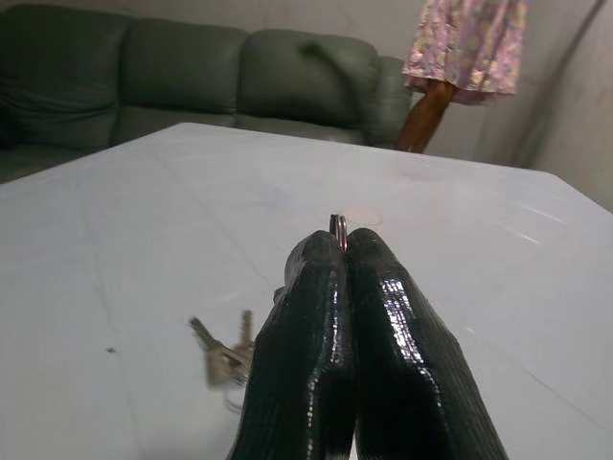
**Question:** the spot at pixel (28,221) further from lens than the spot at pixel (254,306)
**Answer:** yes

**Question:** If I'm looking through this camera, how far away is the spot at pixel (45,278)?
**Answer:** The spot at pixel (45,278) sits about 27.7 cm away.

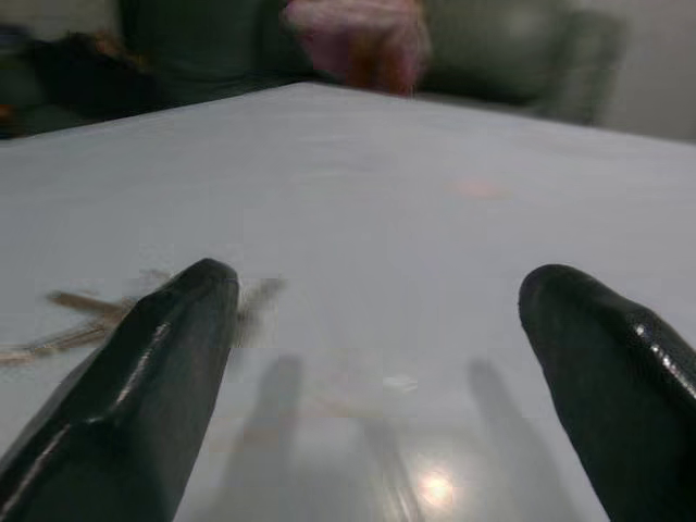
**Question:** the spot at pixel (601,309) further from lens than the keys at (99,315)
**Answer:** no

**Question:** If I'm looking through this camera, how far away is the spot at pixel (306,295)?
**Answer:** The spot at pixel (306,295) sits about 21.8 cm away.

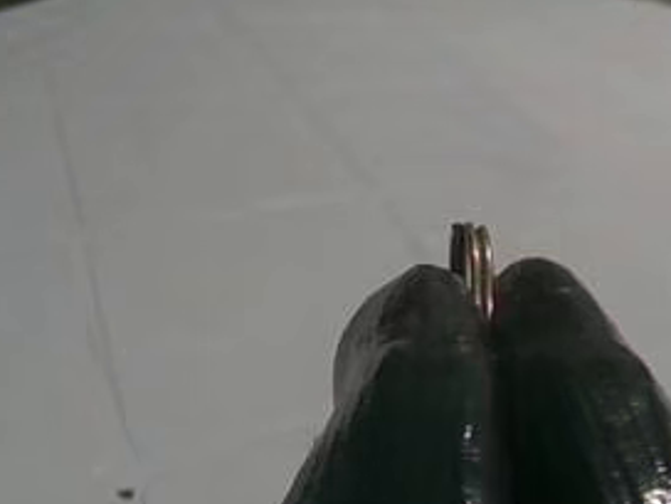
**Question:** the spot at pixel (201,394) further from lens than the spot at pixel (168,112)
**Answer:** no

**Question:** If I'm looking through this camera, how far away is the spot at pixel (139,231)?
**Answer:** The spot at pixel (139,231) sits about 33.8 cm away.

